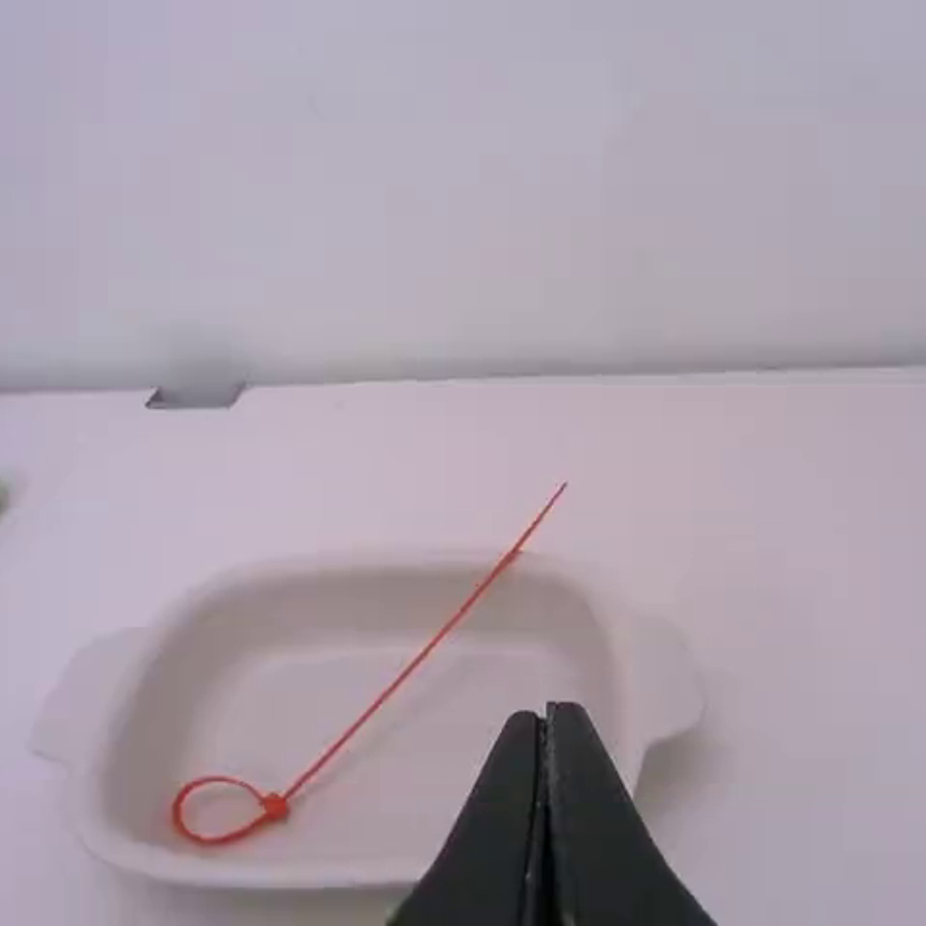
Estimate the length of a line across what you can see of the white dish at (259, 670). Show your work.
Physical span ≈ 23.5 cm
Edge pixels: (40, 752), (699, 693)
Span in the image = √((699 − 40)² + (752 − 693)²) = 662 px
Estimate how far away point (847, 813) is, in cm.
27.8
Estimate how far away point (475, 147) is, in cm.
50.6
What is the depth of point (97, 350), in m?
0.573
